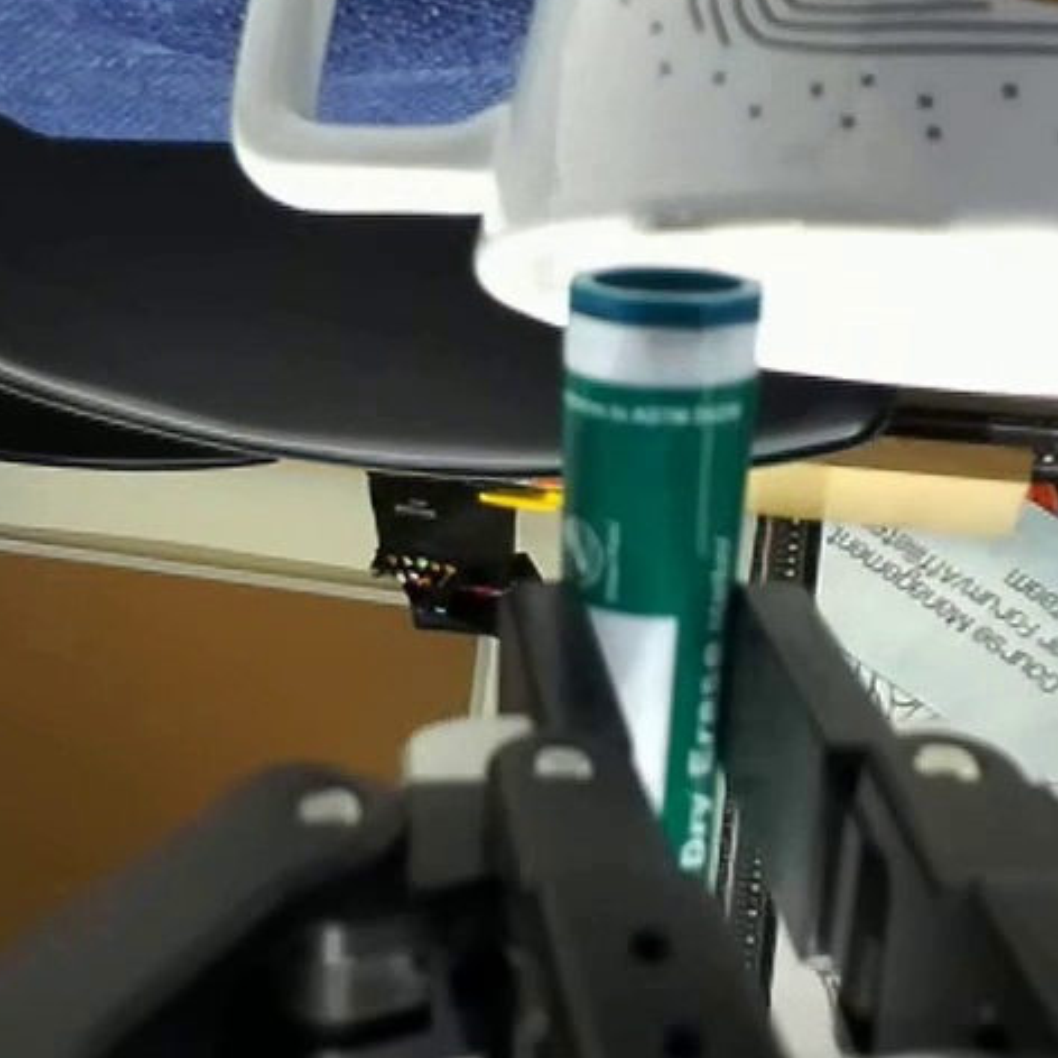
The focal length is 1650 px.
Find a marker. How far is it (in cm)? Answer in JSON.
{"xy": [664, 321], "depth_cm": 14.8}
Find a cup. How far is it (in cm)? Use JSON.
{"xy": [994, 63], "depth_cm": 12.7}
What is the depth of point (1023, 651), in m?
2.208
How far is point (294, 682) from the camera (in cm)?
256.7
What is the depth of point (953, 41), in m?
0.129
